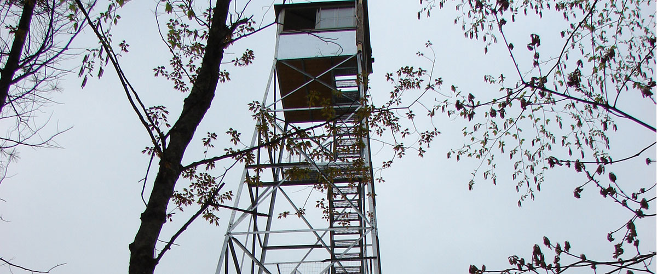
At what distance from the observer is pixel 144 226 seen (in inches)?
163

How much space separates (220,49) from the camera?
5062 millimetres

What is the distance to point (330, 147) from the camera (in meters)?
13.4

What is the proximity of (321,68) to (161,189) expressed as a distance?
913 centimetres

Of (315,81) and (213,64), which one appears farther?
(315,81)

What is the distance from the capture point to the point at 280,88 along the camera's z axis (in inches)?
545

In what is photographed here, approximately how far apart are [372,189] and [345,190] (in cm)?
231

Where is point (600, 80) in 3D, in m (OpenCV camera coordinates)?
(2.84, -0.59, 5.40)

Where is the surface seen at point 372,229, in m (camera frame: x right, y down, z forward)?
(0.84, 1.75, 9.82)

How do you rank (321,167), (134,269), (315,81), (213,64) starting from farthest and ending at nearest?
(315,81), (321,167), (213,64), (134,269)

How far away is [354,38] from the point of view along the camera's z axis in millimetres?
13320

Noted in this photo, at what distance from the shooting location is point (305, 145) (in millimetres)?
6012

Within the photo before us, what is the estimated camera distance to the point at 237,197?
33.6 ft

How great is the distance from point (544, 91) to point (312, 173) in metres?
7.25

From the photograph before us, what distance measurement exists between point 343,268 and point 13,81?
850 centimetres

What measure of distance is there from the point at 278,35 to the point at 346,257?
594 cm

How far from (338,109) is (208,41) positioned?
8479mm

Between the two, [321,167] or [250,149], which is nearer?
[250,149]

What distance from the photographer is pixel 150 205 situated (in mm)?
4199

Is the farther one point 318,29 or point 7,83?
point 318,29

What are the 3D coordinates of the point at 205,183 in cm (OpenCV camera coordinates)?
(-158, 60, 663)

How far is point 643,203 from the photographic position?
13.1 feet

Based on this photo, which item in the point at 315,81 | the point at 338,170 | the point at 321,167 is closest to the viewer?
the point at 338,170
